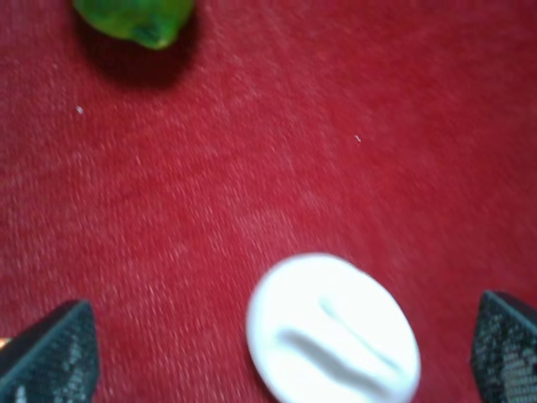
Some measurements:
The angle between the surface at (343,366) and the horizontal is 30 degrees.
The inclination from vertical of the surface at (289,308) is 67 degrees.
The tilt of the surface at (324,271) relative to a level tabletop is 43 degrees.
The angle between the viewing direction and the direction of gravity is 11 degrees.
